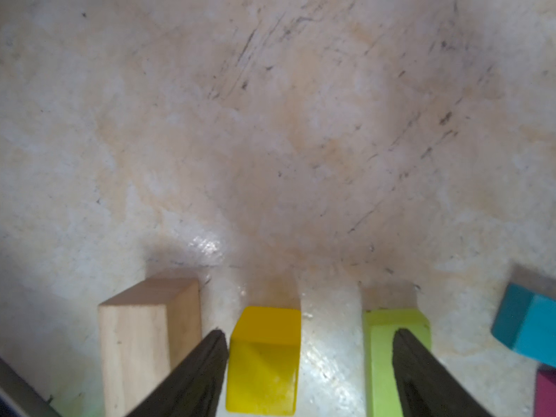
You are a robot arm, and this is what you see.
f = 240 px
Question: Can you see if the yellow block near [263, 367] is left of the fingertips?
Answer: Yep.

